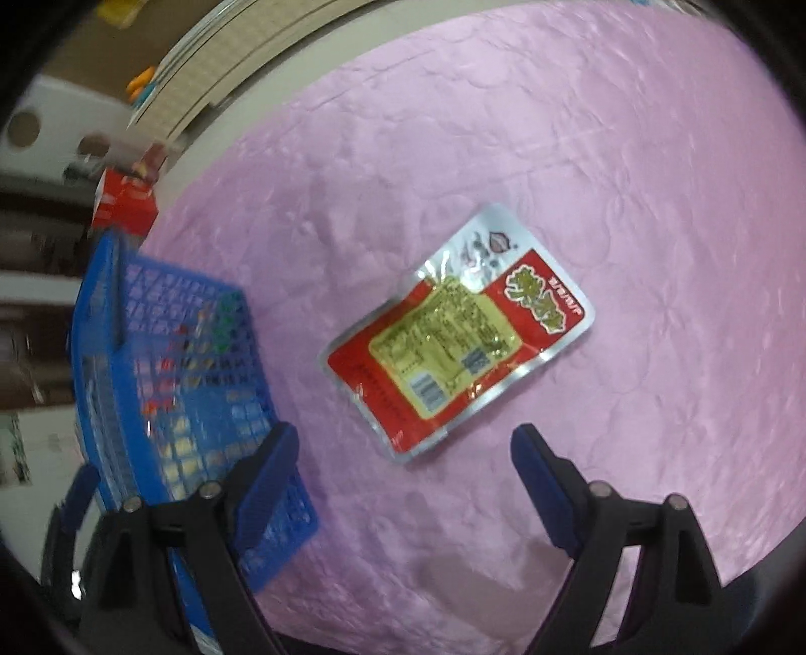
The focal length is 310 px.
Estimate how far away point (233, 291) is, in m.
0.215
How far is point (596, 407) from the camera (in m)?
0.140
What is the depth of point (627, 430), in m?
0.132
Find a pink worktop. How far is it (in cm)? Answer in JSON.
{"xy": [630, 151], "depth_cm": 12.5}
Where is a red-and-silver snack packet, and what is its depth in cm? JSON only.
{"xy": [456, 328], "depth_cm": 16.2}
